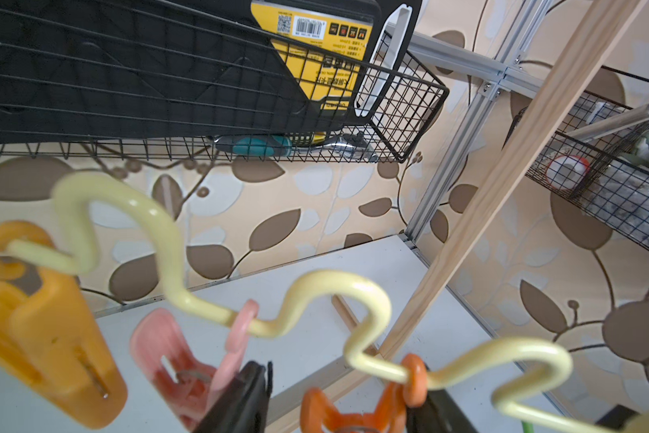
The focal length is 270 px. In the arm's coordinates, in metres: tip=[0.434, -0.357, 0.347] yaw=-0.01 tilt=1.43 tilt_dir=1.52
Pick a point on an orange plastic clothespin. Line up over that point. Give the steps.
Orange plastic clothespin: pixel (352, 424)
Where the gripper would land: (336, 374)
Offset right in the image ~ 0.010 m
Offset up in the image ~ -0.007 m
Image right, in the arm's axes = (cos(yaw), sin(yaw)) = (cos(-0.01), sin(-0.01)) = (1.000, -0.010)
Image up, in the arm's axes = (-sin(yaw), cos(yaw)) = (0.010, 1.000)
Move = offset right * image right + offset up * image up = 0.010 * (1.000, -0.010) + (-0.007) * (0.010, 1.000) = (0.010, -0.007) m
Target = tip + move = (0.434, -0.357) + (0.010, -0.007) = (0.444, -0.364) m
Distance to move = sqrt(0.010**2 + (-0.007)**2) = 0.012 m
Lined up before moving (within 0.02 m)? 0.012 < 0.02, so yes
